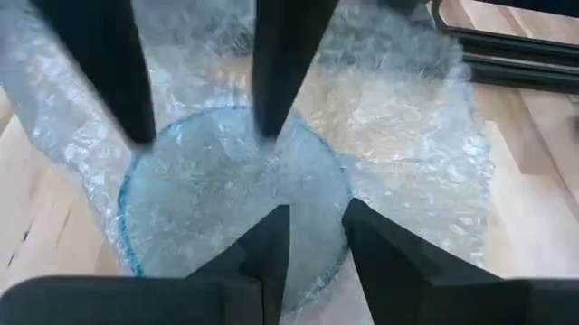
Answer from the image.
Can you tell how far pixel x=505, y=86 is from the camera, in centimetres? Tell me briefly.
From the viewpoint of this photo, pixel x=505, y=86 is 34.1cm away.
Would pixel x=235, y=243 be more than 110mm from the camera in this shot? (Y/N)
N
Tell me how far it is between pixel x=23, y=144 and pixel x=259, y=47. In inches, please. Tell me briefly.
Measured point to point, pixel x=23, y=144 and pixel x=259, y=47 are 9.0in apart.
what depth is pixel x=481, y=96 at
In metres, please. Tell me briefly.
Seen from the camera, pixel x=481, y=96 lies at a depth of 0.325m.
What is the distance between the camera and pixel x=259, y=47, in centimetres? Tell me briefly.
Seen from the camera, pixel x=259, y=47 lies at a depth of 7.6cm.
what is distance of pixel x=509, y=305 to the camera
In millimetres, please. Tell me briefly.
Measured from the camera, pixel x=509, y=305 is 38mm away.
